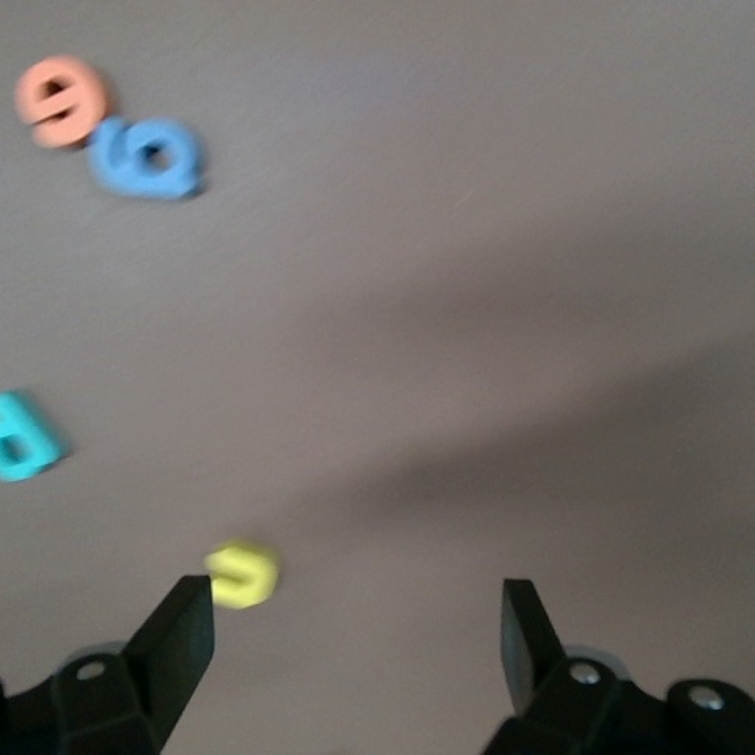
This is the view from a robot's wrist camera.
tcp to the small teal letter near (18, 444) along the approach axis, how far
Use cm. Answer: 7.4 centimetres
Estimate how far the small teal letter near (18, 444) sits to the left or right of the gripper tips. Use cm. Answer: Left 13.6 centimetres
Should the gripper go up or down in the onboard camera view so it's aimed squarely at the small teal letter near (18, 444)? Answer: Up
